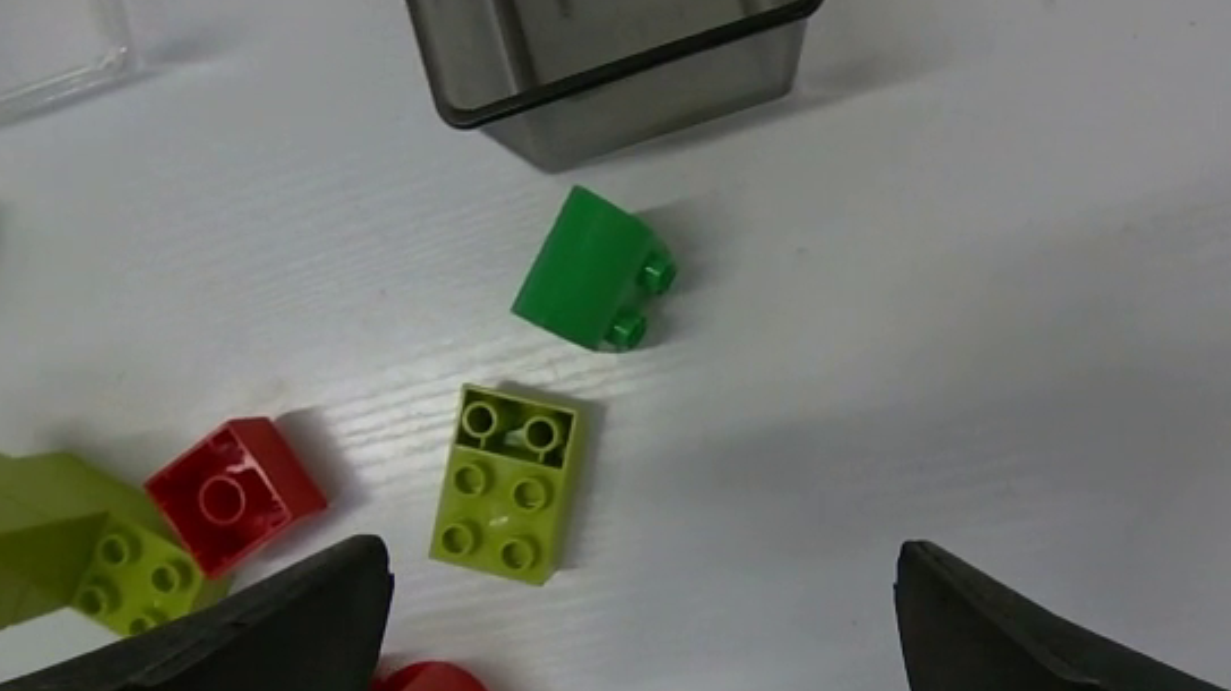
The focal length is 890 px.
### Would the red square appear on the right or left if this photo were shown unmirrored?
left

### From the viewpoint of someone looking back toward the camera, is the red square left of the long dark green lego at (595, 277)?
no

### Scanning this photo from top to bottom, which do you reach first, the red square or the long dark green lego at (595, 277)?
the long dark green lego

